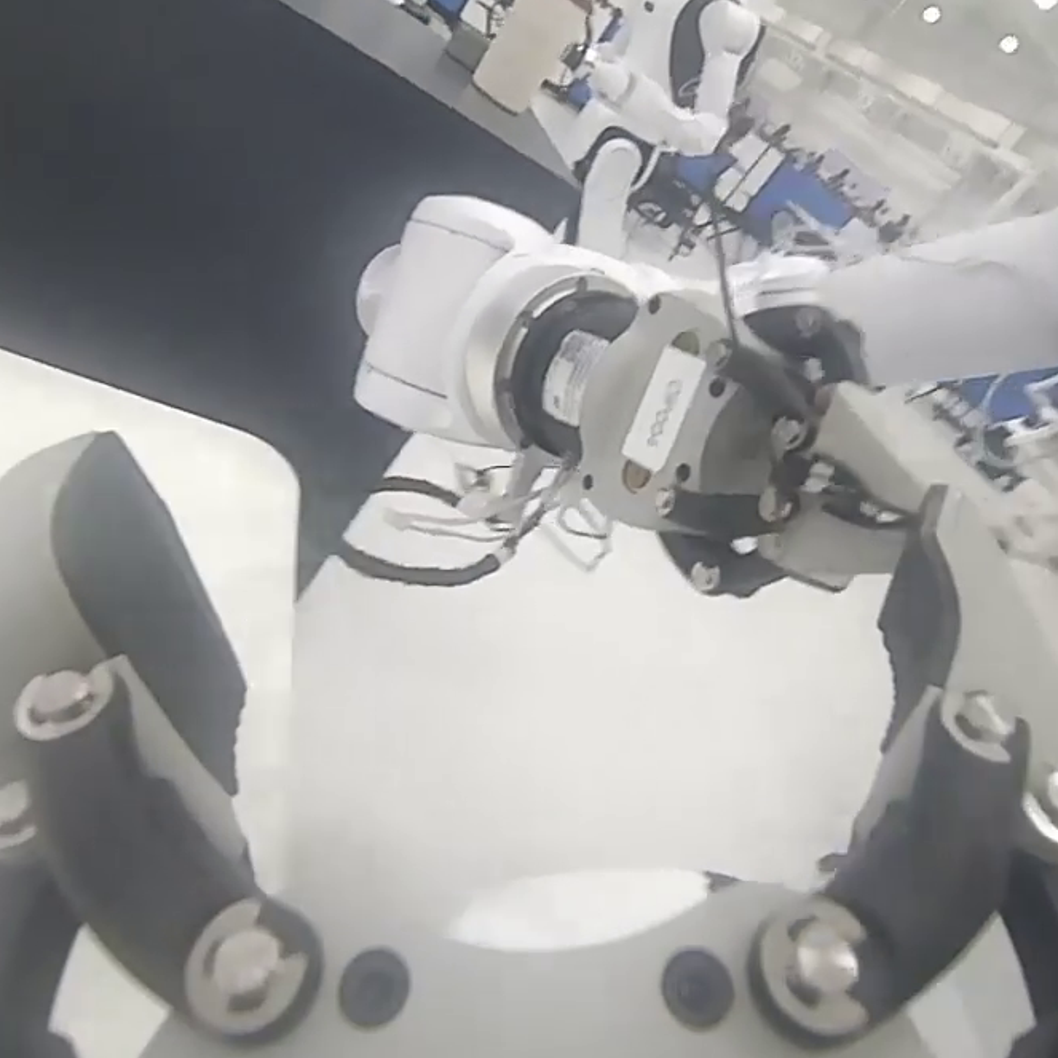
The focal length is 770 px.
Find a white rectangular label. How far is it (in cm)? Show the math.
Position in the image: (675, 380)
Edge pixels: (638, 465), (687, 354)
Size in the image = √((687 − 638)² + (465 − 354)²) = 121 px
Physical size ≈ 3.6 cm
Distance = focal length × physical size ÷ size in the image = 770 × 3.6 ÷ 121 = 22.9 cm
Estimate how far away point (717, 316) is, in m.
0.22
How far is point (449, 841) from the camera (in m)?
1.29
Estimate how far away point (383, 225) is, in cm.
81.1
